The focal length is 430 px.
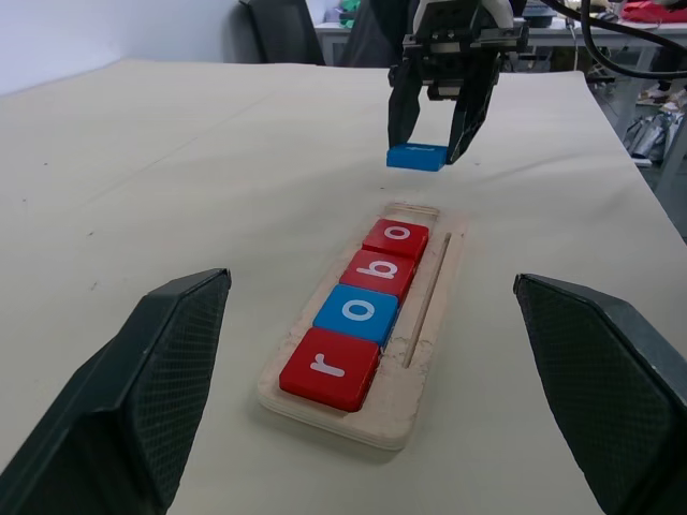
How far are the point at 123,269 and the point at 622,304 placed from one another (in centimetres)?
24.2

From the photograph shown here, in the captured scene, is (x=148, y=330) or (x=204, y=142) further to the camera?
(x=204, y=142)

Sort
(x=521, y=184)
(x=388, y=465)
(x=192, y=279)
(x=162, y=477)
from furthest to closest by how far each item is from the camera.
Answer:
(x=521, y=184) > (x=388, y=465) > (x=192, y=279) > (x=162, y=477)

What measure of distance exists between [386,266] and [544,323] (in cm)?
12.8

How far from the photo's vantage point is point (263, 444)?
5.97 inches

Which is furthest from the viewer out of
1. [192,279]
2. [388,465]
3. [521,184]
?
[521,184]

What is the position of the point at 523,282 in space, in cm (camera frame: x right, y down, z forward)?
(4.3, 0.5, 10.1)

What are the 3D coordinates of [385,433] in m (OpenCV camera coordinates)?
(0.014, 0.059, 0.144)

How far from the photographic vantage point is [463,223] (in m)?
0.260

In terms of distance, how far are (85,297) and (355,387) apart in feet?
0.525

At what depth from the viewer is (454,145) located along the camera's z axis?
266 millimetres

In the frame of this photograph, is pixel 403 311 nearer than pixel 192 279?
No

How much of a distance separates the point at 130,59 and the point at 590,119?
0.812 metres

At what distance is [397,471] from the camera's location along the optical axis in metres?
0.142

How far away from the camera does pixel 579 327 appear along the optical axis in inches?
2.98

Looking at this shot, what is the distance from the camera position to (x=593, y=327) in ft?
0.235

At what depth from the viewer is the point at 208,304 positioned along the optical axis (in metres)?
0.085

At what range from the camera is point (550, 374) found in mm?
87

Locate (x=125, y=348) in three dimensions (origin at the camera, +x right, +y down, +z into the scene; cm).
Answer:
(-3.3, 1.3, 6.3)

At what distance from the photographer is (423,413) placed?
16.2 cm

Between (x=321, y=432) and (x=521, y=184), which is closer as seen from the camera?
(x=321, y=432)

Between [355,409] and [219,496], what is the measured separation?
0.168ft

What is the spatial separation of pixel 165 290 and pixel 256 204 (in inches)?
9.02
